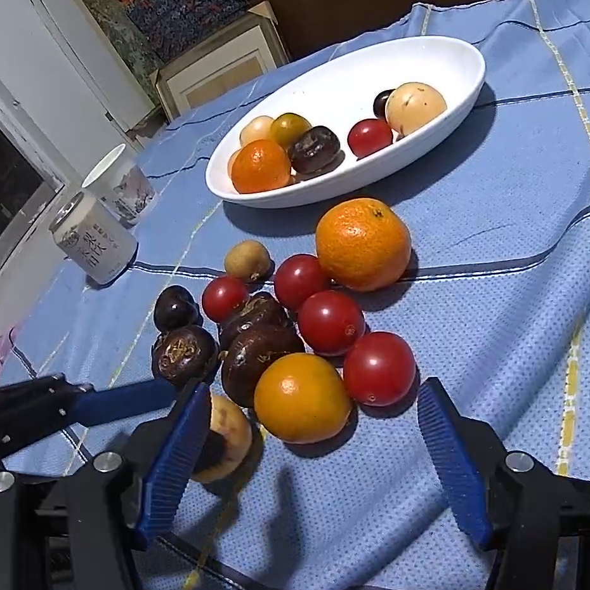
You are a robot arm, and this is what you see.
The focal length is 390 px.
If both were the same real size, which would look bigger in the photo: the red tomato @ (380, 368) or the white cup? the red tomato
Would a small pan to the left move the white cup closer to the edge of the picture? no
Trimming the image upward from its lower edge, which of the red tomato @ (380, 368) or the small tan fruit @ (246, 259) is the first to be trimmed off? the red tomato
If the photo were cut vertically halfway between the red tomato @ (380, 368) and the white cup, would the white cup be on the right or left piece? left
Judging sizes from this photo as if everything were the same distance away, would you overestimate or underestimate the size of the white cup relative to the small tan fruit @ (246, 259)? underestimate
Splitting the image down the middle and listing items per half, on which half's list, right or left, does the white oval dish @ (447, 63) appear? right
